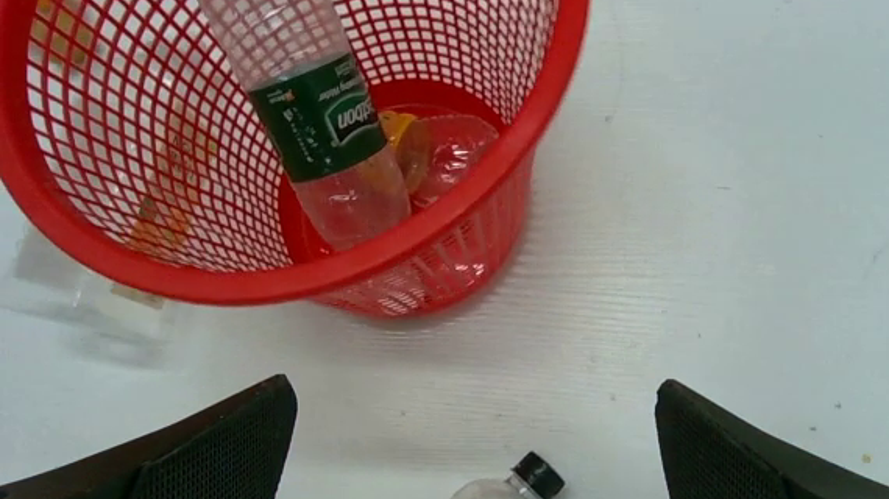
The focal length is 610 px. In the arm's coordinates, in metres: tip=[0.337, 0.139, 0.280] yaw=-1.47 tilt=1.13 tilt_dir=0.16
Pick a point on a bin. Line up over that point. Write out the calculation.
Bin: pixel (390, 244)
Going straight down, the gripper lands at: (539, 441)
Error right in the picture ≈ -0.037 m
Error up in the picture ≈ 0.058 m
Picture right, in the arm's axes = (cos(yaw), sin(yaw)) = (cos(-1.47), sin(-1.47)) = (0.101, -0.995)
Picture up, in the arm's axes = (-sin(yaw), cos(yaw)) = (0.995, 0.101)
Move = error right * picture right + error up * picture up = -0.037 * (0.101, -0.995) + 0.058 * (0.995, 0.101) = (0.054, 0.043) m
Goal = tip + move = (0.337, 0.139) + (0.054, 0.043) = (0.391, 0.182) m
Distance to move = sqrt(0.054^2 + 0.043^2) = 0.069 m
Lined up before the move (within 0.02 m)? 0.069 >= 0.02, so no
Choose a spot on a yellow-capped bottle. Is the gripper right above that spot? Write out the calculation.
Yellow-capped bottle: pixel (445, 148)
Going straight down, the gripper lands at: (539, 441)
Error right in the picture ≈ -0.063 m
Error up in the picture ≈ 0.201 m
Picture right, in the arm's axes = (cos(yaw), sin(yaw)) = (cos(-1.47), sin(-1.47)) = (0.101, -0.995)
Picture up, in the arm's axes = (-sin(yaw), cos(yaw)) = (0.995, 0.101)
Move = error right * picture right + error up * picture up = -0.063 * (0.101, -0.995) + 0.201 * (0.995, 0.101) = (0.194, 0.083) m
Goal = tip + move = (0.337, 0.139) + (0.194, 0.083) = (0.531, 0.222) m
Distance to move = sqrt(0.194^2 + 0.083^2) = 0.211 m
Lined up (within 0.02 m)? 0.211 >= 0.02, so no
